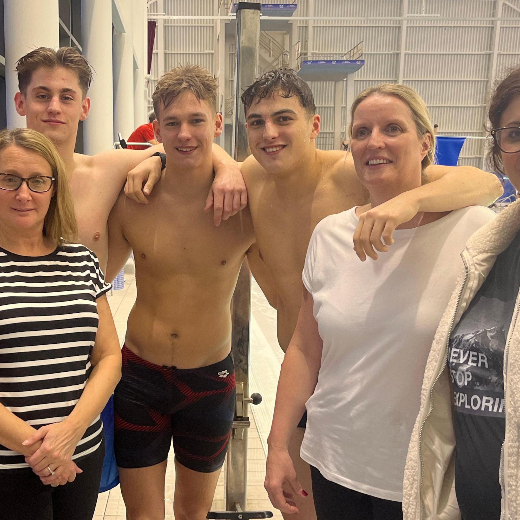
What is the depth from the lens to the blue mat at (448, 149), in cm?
561.3
